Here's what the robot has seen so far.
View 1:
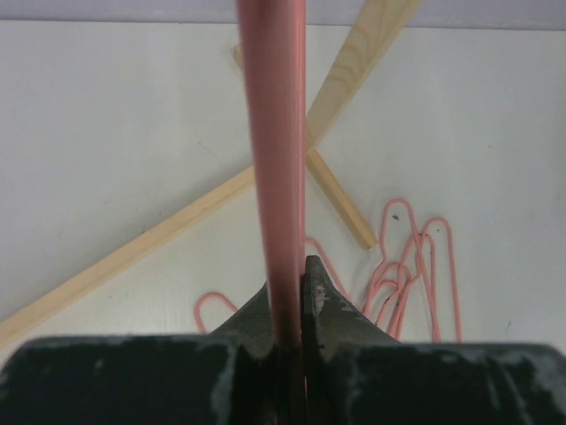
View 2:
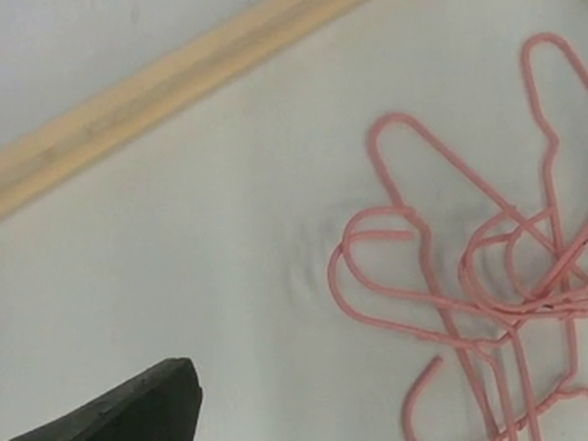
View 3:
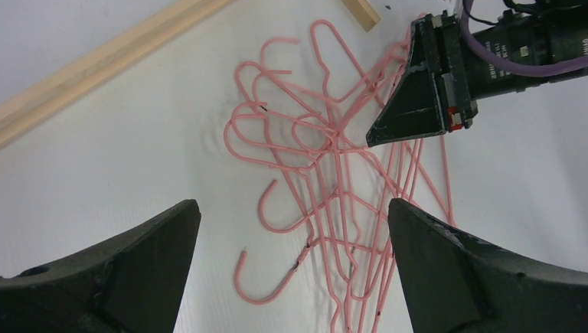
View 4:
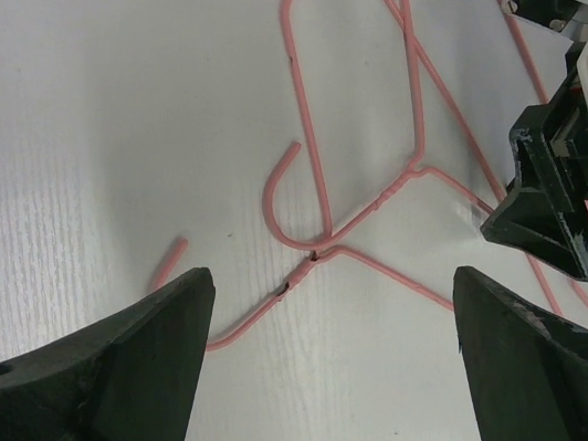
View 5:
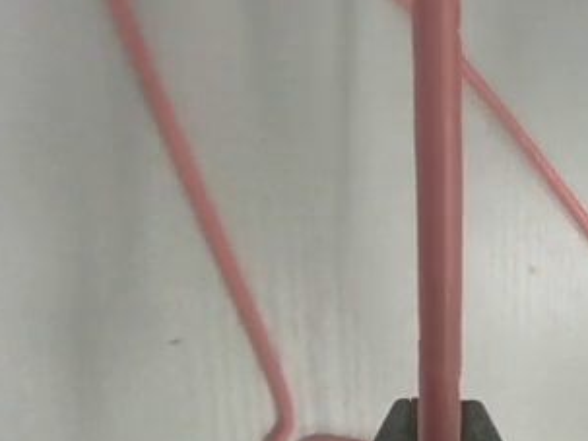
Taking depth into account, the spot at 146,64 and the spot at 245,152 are 34 mm apart.
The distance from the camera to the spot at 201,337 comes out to 241 mm.
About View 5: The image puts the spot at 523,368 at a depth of 274 mm.
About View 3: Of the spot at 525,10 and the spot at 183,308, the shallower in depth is the spot at 525,10.
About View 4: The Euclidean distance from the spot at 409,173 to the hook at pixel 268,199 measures 91 mm.
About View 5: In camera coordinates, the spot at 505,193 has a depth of 273 mm.
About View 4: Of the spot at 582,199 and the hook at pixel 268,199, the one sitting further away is the hook at pixel 268,199.
